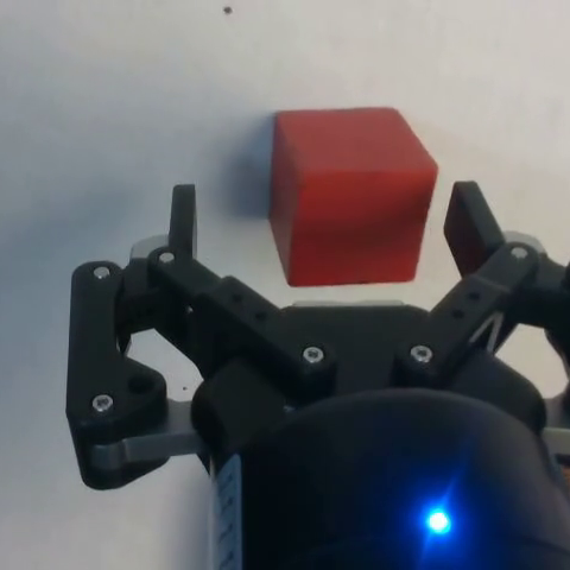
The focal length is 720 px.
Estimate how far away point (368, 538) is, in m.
0.099
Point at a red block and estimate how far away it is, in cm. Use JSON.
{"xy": [350, 195], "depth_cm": 24.5}
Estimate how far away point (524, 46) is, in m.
0.273
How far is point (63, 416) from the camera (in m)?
0.367
